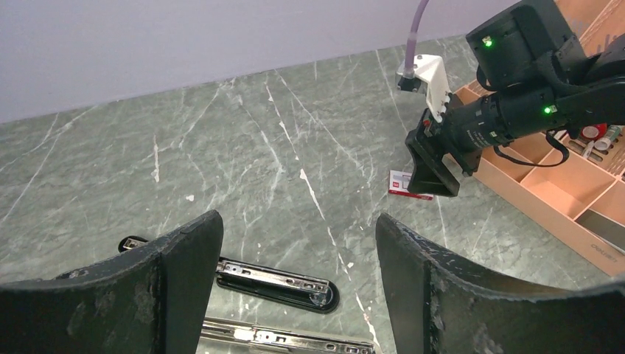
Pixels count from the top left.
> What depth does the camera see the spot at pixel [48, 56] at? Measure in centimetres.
about 51.8 centimetres
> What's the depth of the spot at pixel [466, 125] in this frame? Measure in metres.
about 0.350 metres
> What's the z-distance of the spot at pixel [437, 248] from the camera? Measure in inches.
about 3.9 inches
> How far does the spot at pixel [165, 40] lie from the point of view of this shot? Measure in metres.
about 0.561 metres
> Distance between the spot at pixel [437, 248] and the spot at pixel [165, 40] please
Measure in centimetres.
about 61.2 centimetres
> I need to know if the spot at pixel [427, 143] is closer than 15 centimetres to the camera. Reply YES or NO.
NO
